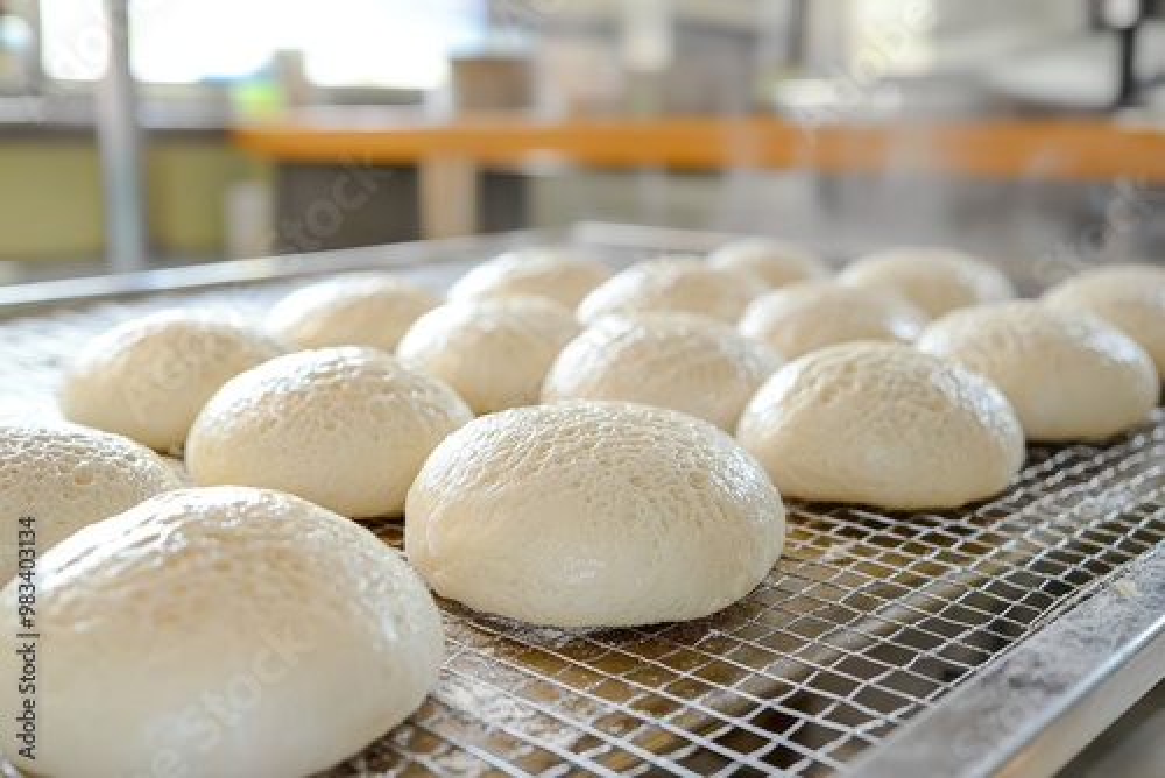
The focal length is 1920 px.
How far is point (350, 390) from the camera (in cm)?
58.3
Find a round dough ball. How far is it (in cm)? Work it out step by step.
Pixel: (592, 518)
Endpoints: (411, 513), (784, 522)
Apparent span = sqrt((784 - 411)**2 + (522 - 513)**2) = 373 px
Actual span ~ 9.8 cm
Depth = focal length * actual span / apparent span = 1920 * 9.8 / 373 = 50.4 cm
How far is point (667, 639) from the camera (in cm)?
49.8
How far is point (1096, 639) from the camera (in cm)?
43.8
